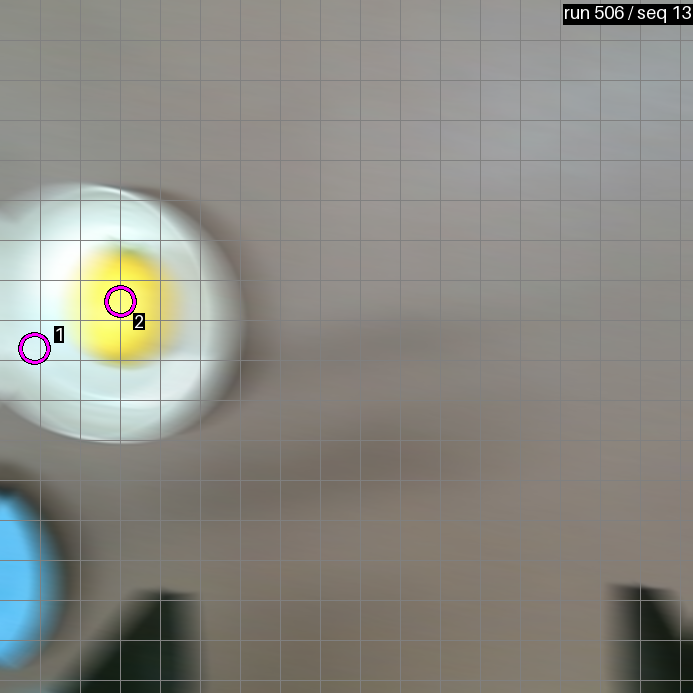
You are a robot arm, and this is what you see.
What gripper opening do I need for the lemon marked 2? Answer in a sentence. A gripper closing on the lemon marked 2 needs an opening of about 7.5 centimeters.
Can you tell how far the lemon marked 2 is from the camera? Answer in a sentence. The picture puts the lemon marked 2 at a depth of 51.8 centimeters.
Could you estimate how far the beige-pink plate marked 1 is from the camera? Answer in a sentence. The picture puts the beige-pink plate marked 1 at a depth of 58.4 centimeters.
